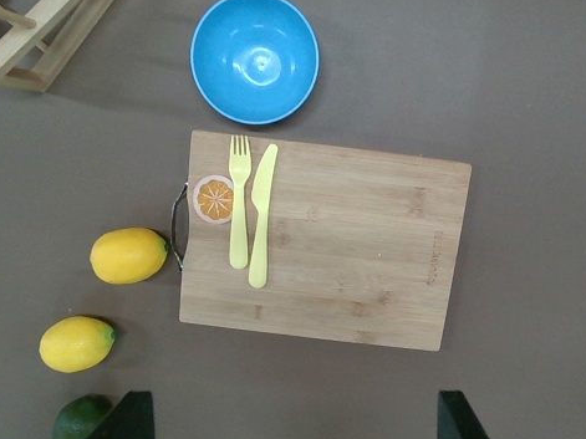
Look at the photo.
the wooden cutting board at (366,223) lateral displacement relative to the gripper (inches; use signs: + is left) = -2.2
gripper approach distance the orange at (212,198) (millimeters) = 408
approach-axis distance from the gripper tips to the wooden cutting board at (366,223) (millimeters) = 416
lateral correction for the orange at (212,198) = left
